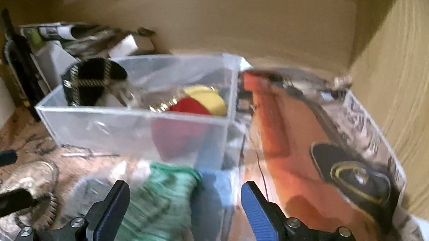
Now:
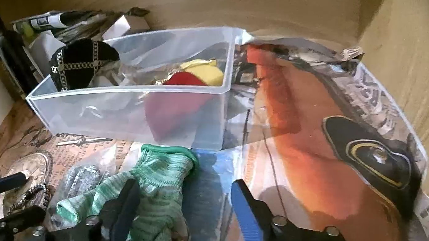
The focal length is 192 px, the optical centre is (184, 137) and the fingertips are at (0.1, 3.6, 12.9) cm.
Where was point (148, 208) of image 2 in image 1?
[162, 218]
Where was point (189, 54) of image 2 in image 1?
[192, 77]
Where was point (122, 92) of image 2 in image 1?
[132, 114]
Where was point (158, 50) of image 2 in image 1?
[163, 72]
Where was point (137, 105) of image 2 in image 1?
[143, 125]
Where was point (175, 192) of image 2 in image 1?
[184, 205]
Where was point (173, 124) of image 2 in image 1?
[179, 146]
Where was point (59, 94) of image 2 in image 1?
[71, 108]
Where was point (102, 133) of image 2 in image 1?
[109, 148]
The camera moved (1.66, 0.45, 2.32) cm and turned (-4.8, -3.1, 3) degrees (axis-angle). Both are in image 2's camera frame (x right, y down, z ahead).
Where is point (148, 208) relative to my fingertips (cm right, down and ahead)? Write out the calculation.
In image 1: (162, 218)
Lens distortion: small
Without the rotation = (162, 218) rotated by (4.8, 3.1, -3) degrees = (177, 200)
Parallax in x = 177 - 148 = 29 px
Pixels from centre = 177 - 184 = -7 px
Depth = (focal length * move right - pixels from centre * move ahead) / parallax = (192 * 1.66 - (-7) * 2.32) / 29 = (318.72 - (-16.24)) / 29 = 334.96 / 29 = 11.6 cm
Right of the camera: about -2.3 cm
Down from the camera: about 4.6 cm
Offset = (right, down, depth) - fingertips = (-2.3, 4.6, 11.6) - (0.1, 3.6, 12.9) = (-2.4, 1.0, -1.3) cm
Would closing now pinch that exact spot? maybe
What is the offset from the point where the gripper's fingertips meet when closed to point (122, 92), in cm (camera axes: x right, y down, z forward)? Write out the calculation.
In image 1: (132, 114)
Lens distortion: too large to triangulate
Depth by eye: about 14.9 cm
Right of the camera: about -5.1 cm
Down from the camera: about -3.7 cm
Offset = (right, down, depth) - fingertips = (-5.1, -3.7, 14.9) - (0.1, 3.6, 12.9) = (-5.2, -7.3, 2.0) cm
Would closing now pinch that exact spot? no
